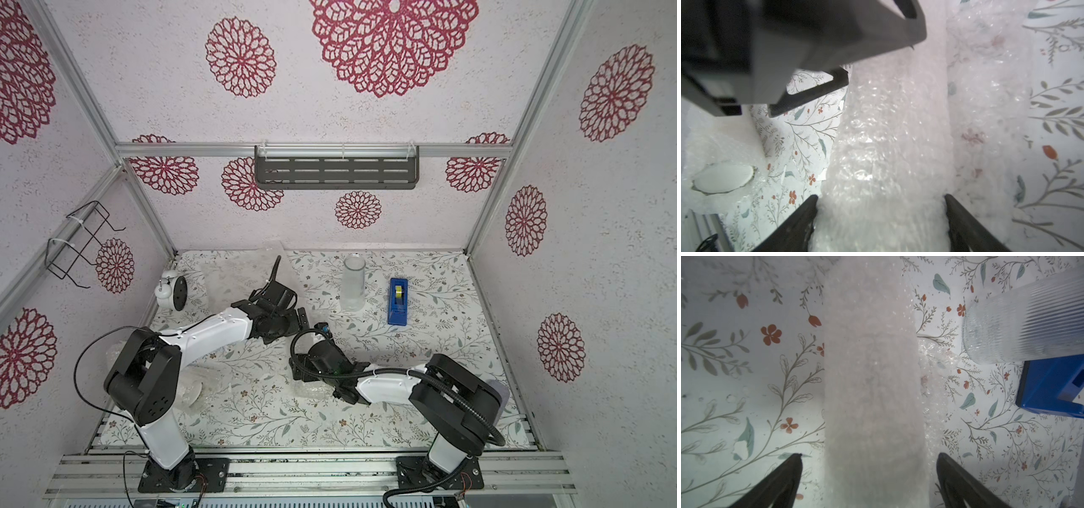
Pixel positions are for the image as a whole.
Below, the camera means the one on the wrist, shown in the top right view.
Compare the depth of pixel (1002,166) and pixel (774,153). Which is farther?
My answer is pixel (774,153).
Tell me if pixel (1018,19) is nearer to the camera than 100 mm. True or false?
false
How far off is pixel (1033,32) from whoever took this picture? Answer in mm.
128 mm or so.
